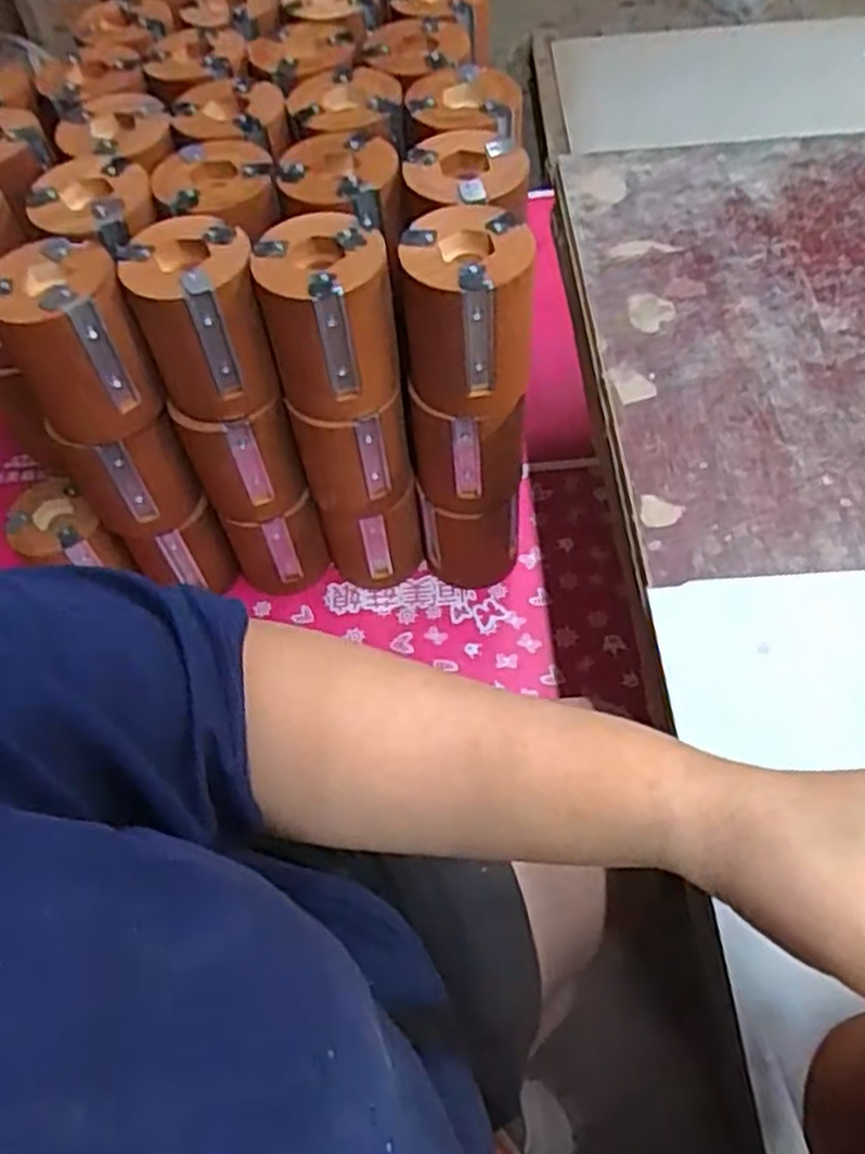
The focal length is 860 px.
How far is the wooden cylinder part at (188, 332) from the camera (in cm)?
55.0
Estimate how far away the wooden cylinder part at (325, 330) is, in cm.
54.7
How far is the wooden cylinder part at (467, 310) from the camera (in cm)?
53.8
